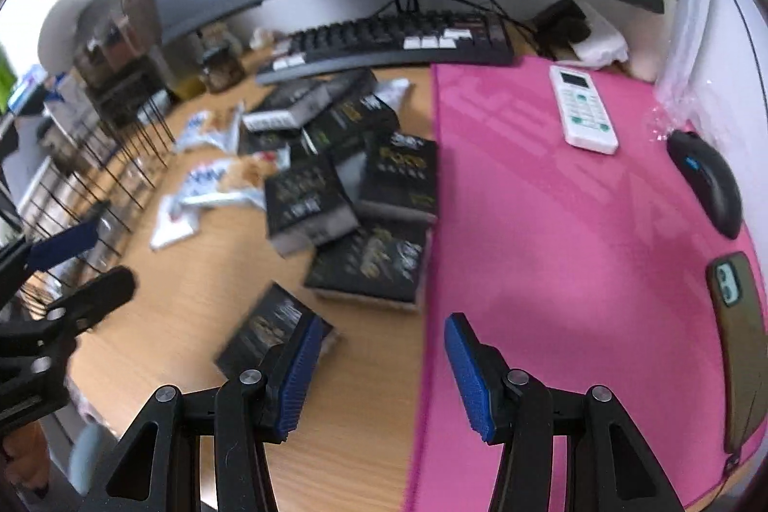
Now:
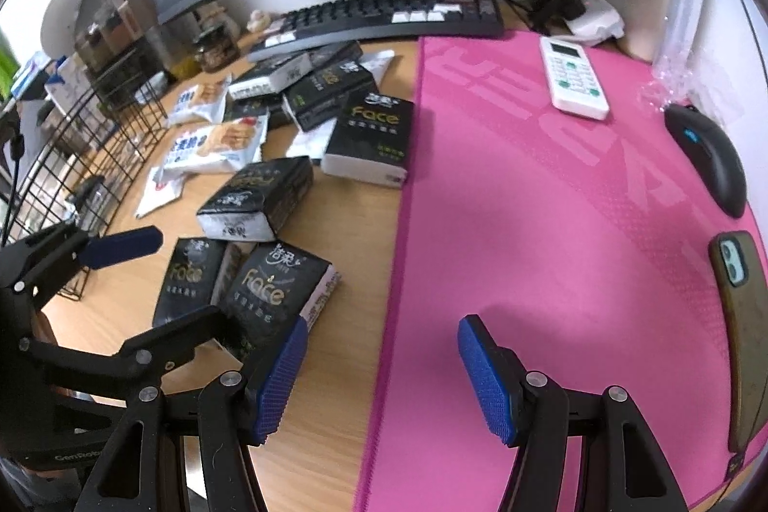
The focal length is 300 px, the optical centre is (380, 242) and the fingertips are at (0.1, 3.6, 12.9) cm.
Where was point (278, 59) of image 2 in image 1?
[294, 88]
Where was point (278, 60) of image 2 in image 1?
[295, 90]
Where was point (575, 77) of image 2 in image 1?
[586, 111]
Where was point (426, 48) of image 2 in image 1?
[440, 77]
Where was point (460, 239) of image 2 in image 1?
[488, 282]
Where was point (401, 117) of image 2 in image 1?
[427, 160]
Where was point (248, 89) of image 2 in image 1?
[266, 121]
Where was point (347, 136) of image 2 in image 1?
[379, 183]
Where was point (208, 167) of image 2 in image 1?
[228, 203]
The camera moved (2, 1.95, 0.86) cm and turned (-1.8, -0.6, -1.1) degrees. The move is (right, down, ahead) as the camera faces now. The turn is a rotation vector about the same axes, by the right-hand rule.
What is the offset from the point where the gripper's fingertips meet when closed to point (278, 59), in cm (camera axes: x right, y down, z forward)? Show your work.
Match in image 1: (294, 88)
Lens distortion: too large to triangulate
Estimated depth ≈ 20.2 cm
Right of the camera ≈ -8.3 cm
Down from the camera ≈ -15.0 cm
From the fingertips = (right, down, depth) − fingertips = (-8.3, -15.0, 20.2) − (0.1, 3.6, 12.9) = (-8.4, -18.6, 7.3) cm
If I closed now, would that point be between the fingertips? no
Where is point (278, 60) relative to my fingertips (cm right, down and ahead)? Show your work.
Match in image 1: (295, 90)
Lens distortion: too large to triangulate
Estimated depth ≈ 20.0 cm
Right of the camera ≈ -8.2 cm
Down from the camera ≈ -14.8 cm
From the fingertips = (right, down, depth) − fingertips = (-8.2, -14.8, 20.0) − (0.1, 3.6, 12.9) = (-8.3, -18.4, 7.1) cm
If I closed now, would that point be between the fingertips? no
